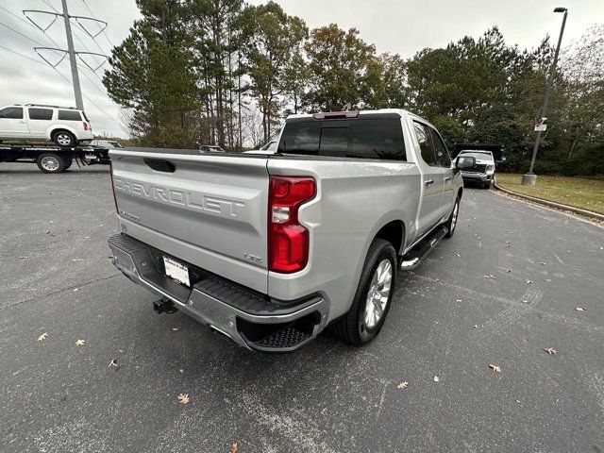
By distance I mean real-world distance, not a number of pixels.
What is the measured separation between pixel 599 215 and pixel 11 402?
40.2 ft

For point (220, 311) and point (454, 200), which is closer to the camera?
point (220, 311)

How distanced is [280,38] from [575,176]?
88.5ft

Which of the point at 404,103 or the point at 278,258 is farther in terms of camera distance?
the point at 404,103

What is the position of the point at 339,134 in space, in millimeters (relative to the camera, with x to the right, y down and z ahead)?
(439, -1082, 3381)

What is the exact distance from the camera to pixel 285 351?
162 centimetres

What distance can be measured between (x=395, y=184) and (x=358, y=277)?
91 centimetres

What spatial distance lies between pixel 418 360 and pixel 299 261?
1.56 metres

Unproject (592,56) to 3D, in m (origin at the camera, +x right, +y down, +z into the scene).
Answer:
(16.39, -9.62, 16.23)

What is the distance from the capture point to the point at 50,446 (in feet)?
5.26

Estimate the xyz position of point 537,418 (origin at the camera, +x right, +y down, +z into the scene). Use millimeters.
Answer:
(1533, 1250, 1871)

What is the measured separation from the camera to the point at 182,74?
1809 cm

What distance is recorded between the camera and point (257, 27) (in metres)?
23.9

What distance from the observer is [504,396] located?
204 centimetres

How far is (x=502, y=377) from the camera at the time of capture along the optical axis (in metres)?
2.22

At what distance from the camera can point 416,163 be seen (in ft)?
9.73

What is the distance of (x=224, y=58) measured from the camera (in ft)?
81.2

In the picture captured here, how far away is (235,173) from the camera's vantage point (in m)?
1.58

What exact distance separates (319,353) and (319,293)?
0.95 meters

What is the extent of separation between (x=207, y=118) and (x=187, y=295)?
20370 mm

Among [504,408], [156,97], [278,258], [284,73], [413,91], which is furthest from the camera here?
[413,91]

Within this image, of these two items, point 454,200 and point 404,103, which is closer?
point 454,200

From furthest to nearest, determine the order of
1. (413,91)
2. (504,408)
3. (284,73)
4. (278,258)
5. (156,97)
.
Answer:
(413,91)
(284,73)
(156,97)
(504,408)
(278,258)
